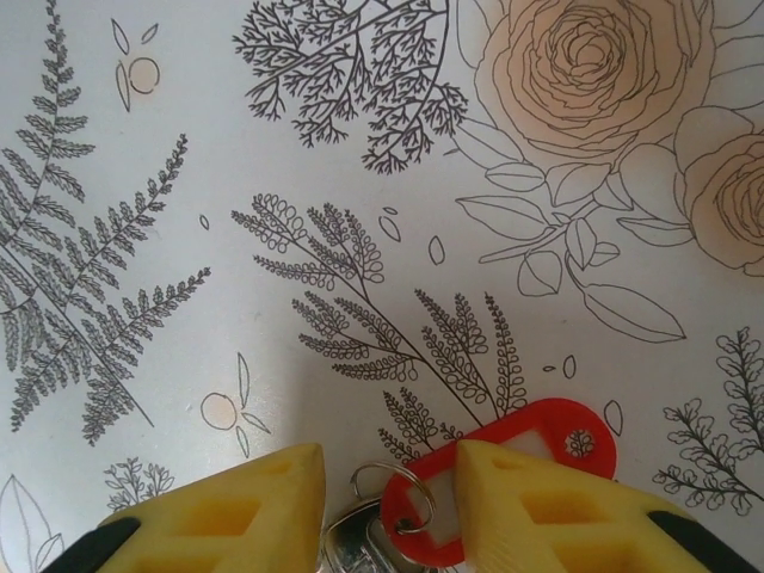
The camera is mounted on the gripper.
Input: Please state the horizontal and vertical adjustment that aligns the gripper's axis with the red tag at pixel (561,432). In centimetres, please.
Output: 3.4 centimeters to the right, then 0.6 centimeters up
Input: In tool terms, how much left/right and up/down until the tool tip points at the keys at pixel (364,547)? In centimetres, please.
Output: 0.6 centimeters to the left, then 2.1 centimeters down
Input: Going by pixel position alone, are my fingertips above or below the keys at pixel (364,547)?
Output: above
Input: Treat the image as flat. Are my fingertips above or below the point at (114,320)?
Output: below
